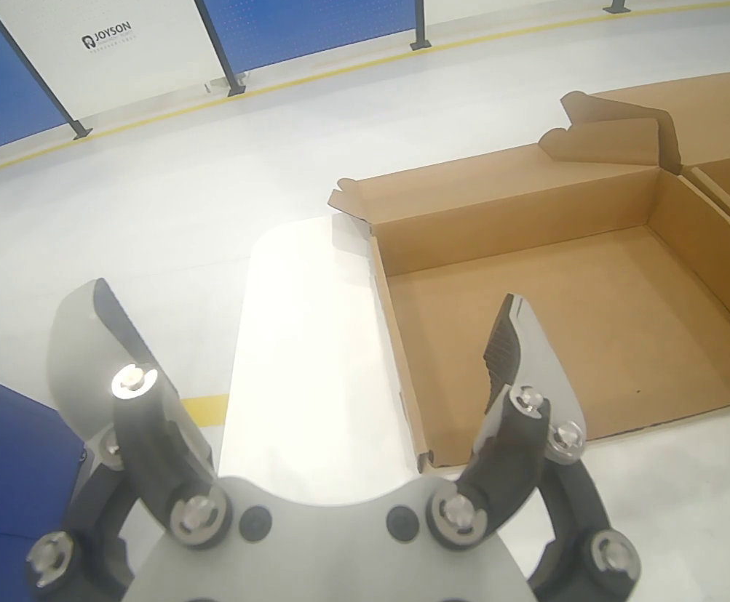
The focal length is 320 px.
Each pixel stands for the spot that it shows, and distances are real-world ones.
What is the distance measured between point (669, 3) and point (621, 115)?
3.154 m

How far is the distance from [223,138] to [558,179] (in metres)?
2.252

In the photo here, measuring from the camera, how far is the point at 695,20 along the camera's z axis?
2.085 m

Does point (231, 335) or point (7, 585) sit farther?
point (231, 335)

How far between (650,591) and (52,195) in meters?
2.990

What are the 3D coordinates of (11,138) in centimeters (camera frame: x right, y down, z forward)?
(-306.3, -140.7, 239.8)

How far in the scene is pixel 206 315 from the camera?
123.4 centimetres

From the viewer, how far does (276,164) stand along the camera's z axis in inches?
68.48

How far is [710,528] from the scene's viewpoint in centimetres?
25.6

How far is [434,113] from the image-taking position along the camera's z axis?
1782 mm

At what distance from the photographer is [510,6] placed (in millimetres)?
2291

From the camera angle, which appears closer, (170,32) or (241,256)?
(241,256)

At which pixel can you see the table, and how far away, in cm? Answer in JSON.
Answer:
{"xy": [290, 261], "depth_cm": 45.8}

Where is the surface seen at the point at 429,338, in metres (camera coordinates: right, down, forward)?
(0.064, 0.037, 0.353)

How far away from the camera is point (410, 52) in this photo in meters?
2.333

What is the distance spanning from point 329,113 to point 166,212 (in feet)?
3.864

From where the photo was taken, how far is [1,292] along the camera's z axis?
1.437m

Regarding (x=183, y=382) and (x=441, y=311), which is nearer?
(x=441, y=311)
